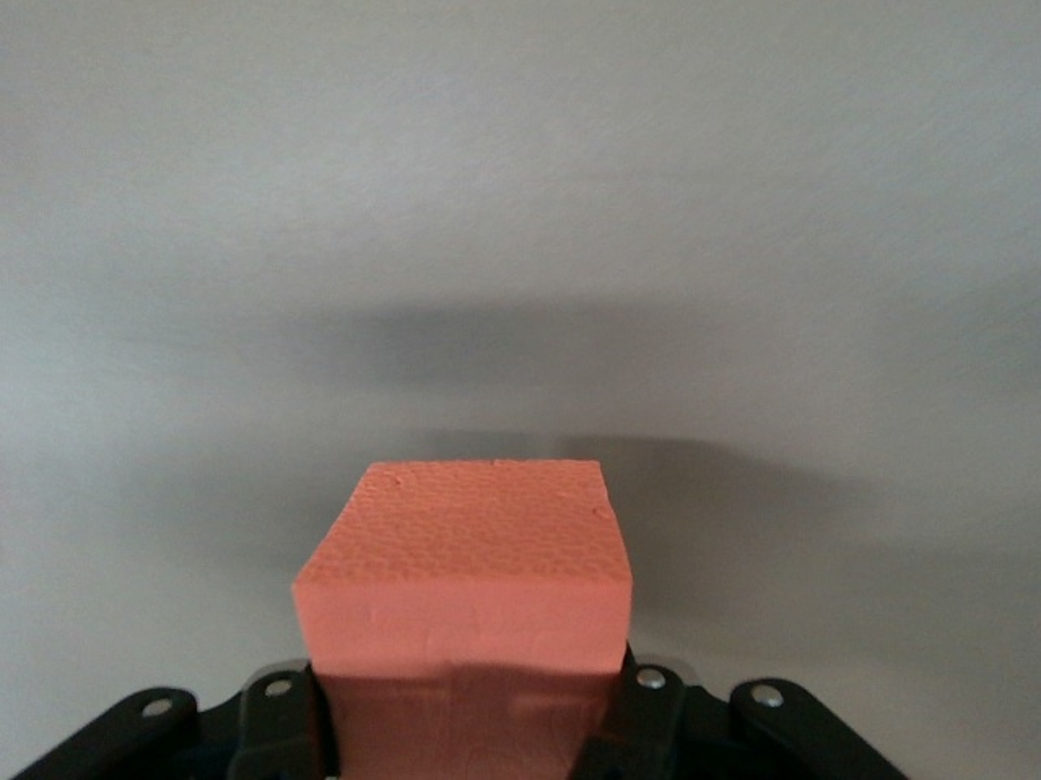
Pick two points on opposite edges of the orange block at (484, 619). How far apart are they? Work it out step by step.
Real size: about 6.0 cm
Edge pixels: (300, 619), (628, 619)
Size in pixels = 628 - 300 = 328 px
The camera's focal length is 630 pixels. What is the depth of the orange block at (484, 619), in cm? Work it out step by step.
Depth = focal length * real size / size in pixels = 630 * 6.0 / 328 = 11.5 cm
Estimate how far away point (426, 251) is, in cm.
22.6
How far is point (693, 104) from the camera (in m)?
0.19
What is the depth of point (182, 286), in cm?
27.0
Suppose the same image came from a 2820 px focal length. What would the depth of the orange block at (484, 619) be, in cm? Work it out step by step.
Depth = focal length * real size / size in pixels = 2820 * 6.0 / 328 = 51.6 cm
